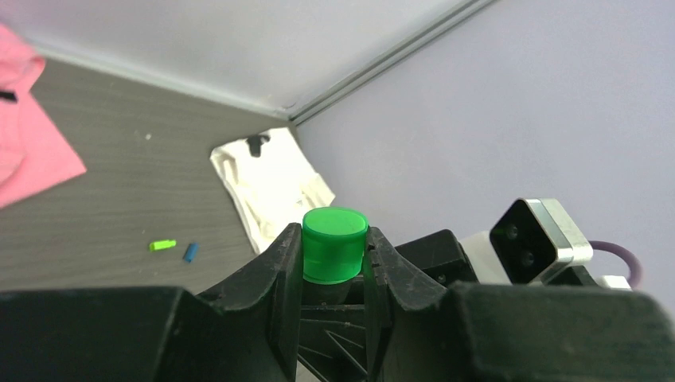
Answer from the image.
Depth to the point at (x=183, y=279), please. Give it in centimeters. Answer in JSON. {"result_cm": 52.6}
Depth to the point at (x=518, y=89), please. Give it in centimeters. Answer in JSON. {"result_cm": 63.4}
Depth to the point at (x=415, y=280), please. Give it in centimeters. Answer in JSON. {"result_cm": 8.6}
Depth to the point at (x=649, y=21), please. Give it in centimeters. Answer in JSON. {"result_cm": 52.9}
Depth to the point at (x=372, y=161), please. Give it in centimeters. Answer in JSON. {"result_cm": 81.0}
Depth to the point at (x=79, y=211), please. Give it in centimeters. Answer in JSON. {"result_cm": 44.8}
